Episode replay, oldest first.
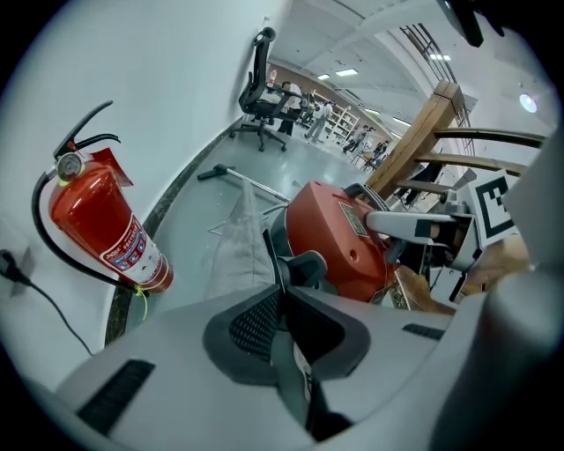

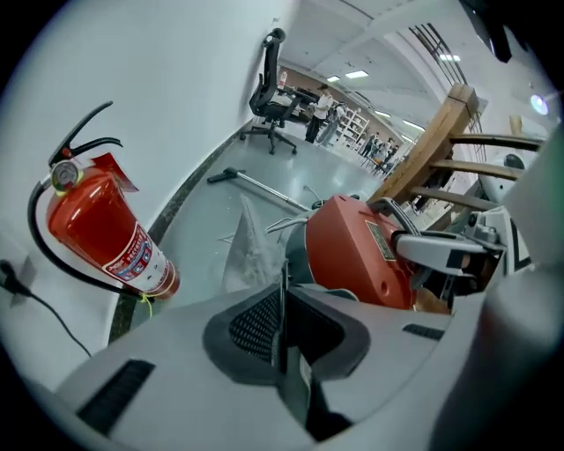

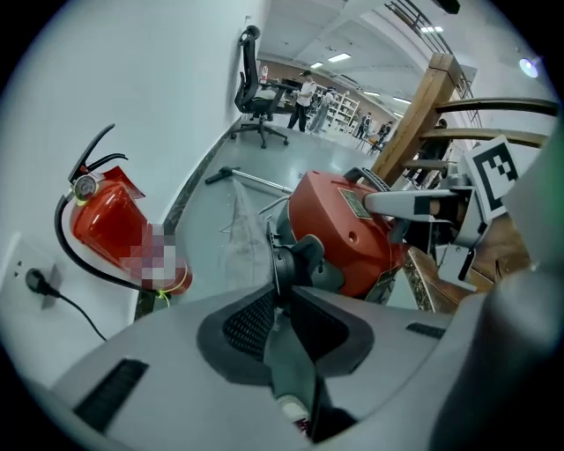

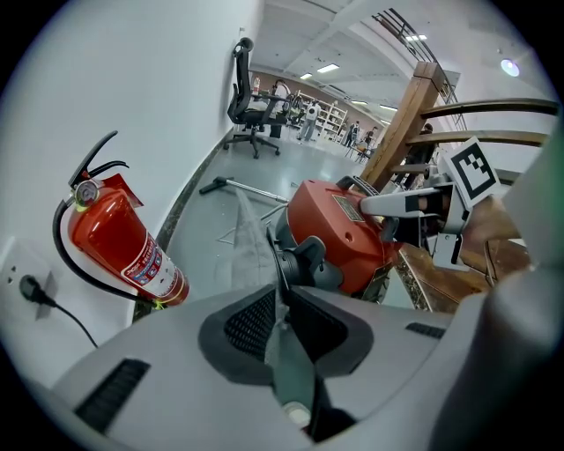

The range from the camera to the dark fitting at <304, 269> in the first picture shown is 12.5 cm.
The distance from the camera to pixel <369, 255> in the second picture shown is 11.5 cm.
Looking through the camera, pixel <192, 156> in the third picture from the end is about 52.8 cm away.
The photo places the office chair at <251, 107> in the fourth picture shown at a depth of 97.9 cm.
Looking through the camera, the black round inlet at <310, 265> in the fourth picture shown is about 14.5 cm away.
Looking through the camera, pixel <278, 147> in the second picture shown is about 144.8 cm away.
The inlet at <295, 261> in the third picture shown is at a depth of 13.5 cm.
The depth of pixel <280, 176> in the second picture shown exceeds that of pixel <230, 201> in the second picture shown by 36.9 cm.
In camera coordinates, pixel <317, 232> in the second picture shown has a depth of 16.4 cm.
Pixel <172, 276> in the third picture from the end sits 31.1 cm from the camera.
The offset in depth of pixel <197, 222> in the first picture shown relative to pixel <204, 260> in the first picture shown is 8.0 cm.
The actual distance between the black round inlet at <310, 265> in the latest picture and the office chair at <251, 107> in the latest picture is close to 143.0 cm.
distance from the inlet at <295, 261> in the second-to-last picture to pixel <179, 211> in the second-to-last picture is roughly 63.9 cm
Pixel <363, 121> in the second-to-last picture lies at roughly 364.1 cm from the camera.
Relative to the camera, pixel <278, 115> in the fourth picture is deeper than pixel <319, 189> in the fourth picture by 92.0 cm.
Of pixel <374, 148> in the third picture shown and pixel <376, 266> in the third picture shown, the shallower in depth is pixel <376, 266> in the third picture shown.
